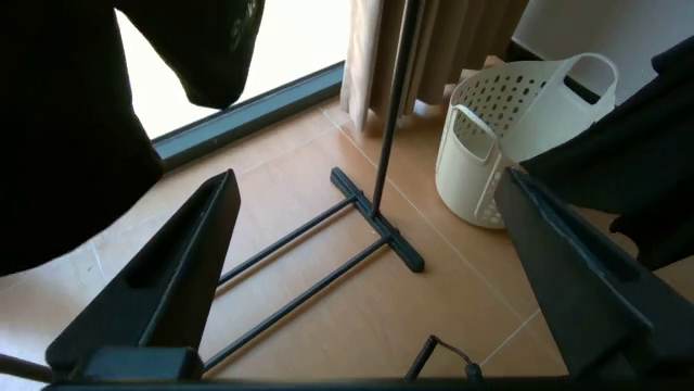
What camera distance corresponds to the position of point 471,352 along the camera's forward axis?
84.2 centimetres

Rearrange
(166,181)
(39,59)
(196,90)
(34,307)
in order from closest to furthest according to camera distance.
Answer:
(39,59)
(196,90)
(34,307)
(166,181)

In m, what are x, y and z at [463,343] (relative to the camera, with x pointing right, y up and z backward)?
(0.289, -0.361, -0.853)

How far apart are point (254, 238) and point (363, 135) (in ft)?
1.678

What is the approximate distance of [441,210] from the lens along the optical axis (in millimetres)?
1064

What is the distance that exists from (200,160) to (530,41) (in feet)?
4.291

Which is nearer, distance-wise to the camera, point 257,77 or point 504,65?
point 504,65

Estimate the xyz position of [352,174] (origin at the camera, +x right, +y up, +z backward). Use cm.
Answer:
(2.8, 6.3, -112.4)

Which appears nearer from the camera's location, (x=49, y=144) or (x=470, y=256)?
(x=49, y=144)

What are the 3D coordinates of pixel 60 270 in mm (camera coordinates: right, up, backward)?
(-731, -199, -907)

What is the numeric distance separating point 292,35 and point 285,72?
4.96 inches

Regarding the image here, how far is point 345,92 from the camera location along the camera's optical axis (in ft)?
3.733

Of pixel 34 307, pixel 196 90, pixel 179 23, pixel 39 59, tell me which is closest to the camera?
pixel 39 59

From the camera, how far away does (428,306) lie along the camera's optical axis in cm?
90.0

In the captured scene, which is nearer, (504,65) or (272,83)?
(504,65)

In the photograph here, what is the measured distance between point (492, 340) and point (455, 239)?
0.277 m

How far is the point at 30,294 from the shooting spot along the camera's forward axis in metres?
0.871

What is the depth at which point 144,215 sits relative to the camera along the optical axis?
1.006 meters

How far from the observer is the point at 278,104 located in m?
1.192

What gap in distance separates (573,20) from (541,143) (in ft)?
1.719

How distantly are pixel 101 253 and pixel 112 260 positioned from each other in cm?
3.9

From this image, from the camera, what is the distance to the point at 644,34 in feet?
3.566

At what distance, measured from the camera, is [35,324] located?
0.832 meters
